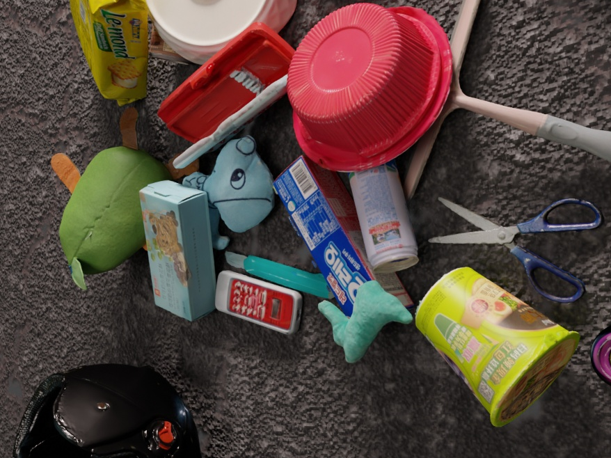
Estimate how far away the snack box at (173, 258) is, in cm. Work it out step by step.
Endpoints: (171, 180), (190, 320)
Real size ≈ 18.3 cm
Size in pixels = √((190 − 171)² + (320 − 180)²) = 141 px
Focal length ≈ 640 px
Depth = focal length × real size ÷ size in pixels = 640 × 18.3 ÷ 141 = 83.1 cm
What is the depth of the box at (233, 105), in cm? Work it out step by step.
Endpoints: (172, 132), (287, 43)
Real size ≈ 17.5 cm
Size in pixels = √((287 − 172)² + (132 − 43)²) = 145 px
Depth = focal length × real size ÷ size in pixels = 640 × 17.5 ÷ 145 = 77.2 cm
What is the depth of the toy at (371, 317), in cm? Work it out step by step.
Endpoints: (333, 340), (400, 301)
Real size ≈ 7.9 cm
Size in pixels = √((400 − 333)² + (340 − 301)²) = 78 px
Depth = focal length × real size ÷ size in pixels = 640 × 7.9 ÷ 78 = 64.8 cm
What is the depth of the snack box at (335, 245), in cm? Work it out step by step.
Endpoints: (326, 169), (406, 307)
Real size ≈ 17.8 cm
Size in pixels = √((406 − 326)² + (307 − 169)²) = 160 px
Depth = focal length × real size ÷ size in pixels = 640 × 17.8 ÷ 160 = 71.2 cm
